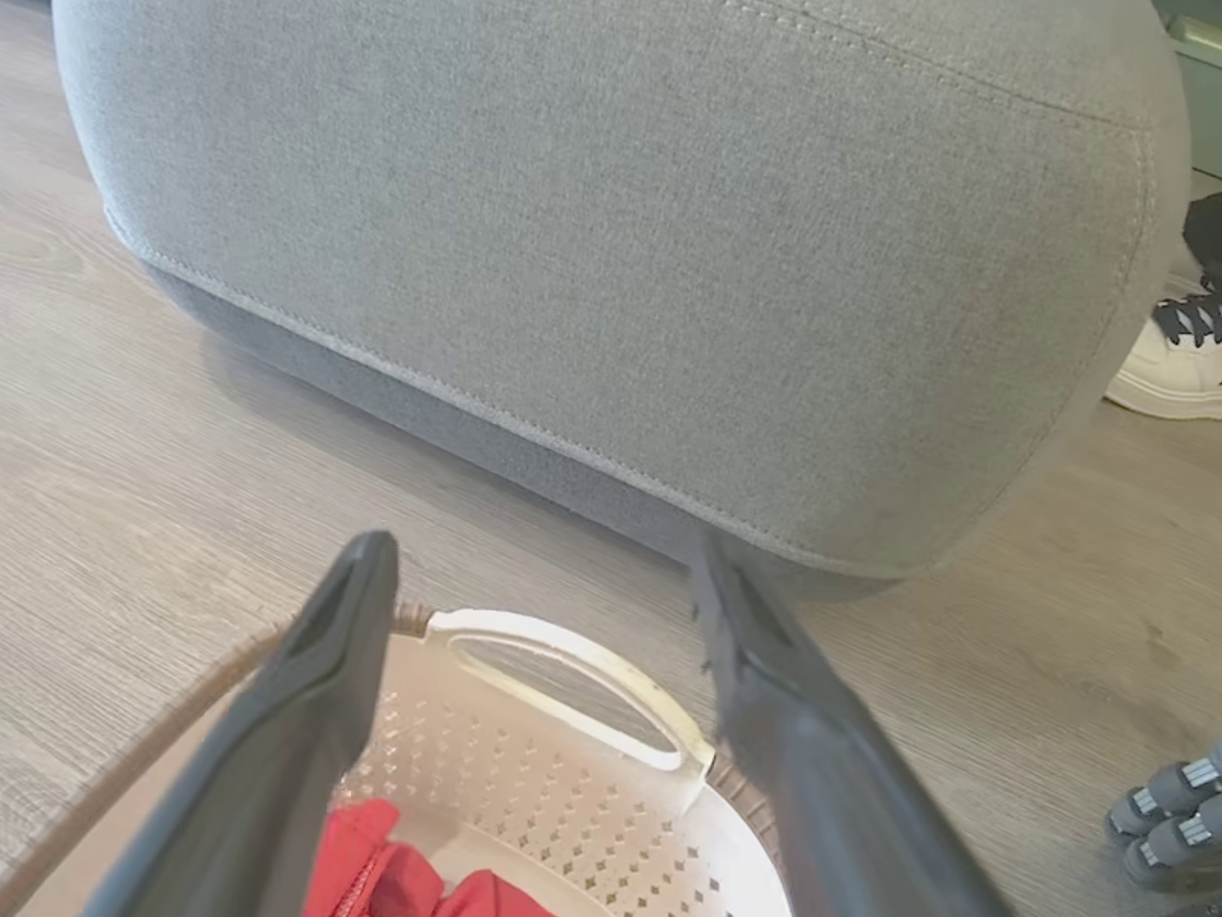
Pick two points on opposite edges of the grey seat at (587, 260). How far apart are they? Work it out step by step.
Actual size ≈ 53.2 cm
Edges: (141, 260), (1167, 260)
Size in pixels = 1167 − 141 = 1026 px
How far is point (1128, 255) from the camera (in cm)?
27.1
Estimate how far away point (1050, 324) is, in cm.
28.1
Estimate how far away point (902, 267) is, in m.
0.28
